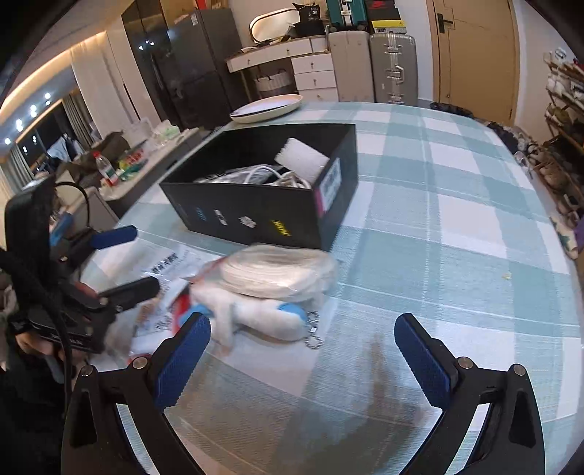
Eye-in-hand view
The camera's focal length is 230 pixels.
Input: how far away is the spot at pixel (349, 413) from the camera in this shot
I need it in centimeters. Number only.
Output: 11.0
Input: Please determine how far apart the spot at pixel (320, 79) and the spot at pixel (178, 252) are. I need it in centimeters. Number only.
Output: 187.2
Input: Which one is farther, camera-wise: the spot at pixel (249, 226) or the spot at pixel (320, 79)?
Output: spot at pixel (320, 79)
Input: Now determine: the spot at pixel (178, 252) or the spot at pixel (414, 428), which is farther from the camera?
Output: spot at pixel (178, 252)
Input: The spot at pixel (315, 133) is how far from the camera (centimeters)? Number only.
Output: 21.2
